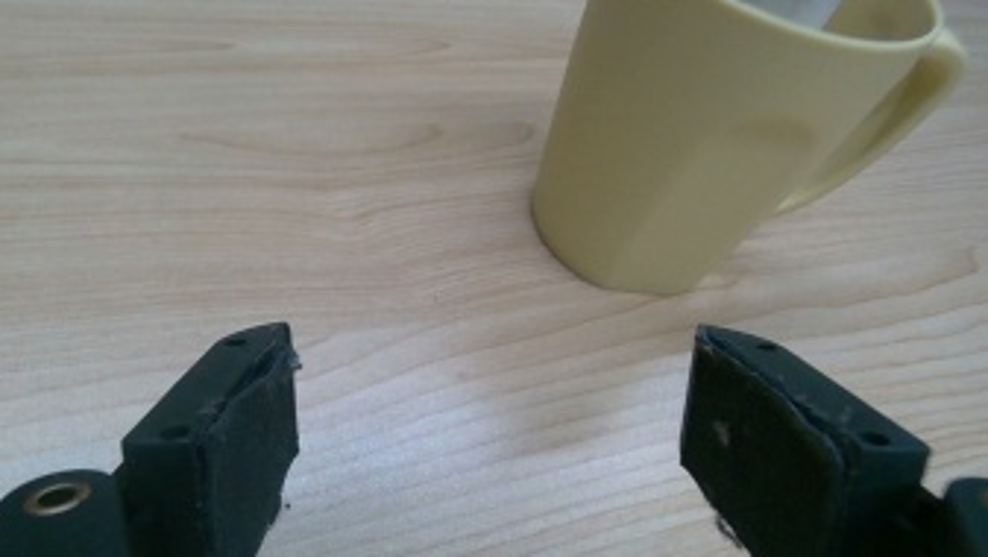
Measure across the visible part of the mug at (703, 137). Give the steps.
Physical span ≈ 11.4 cm
Opposite edges: (549, 137), (901, 137)
Span in pixels = 901 - 549 = 352 px
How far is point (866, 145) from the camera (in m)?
0.209
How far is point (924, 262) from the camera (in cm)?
27.1
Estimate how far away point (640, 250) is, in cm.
20.6
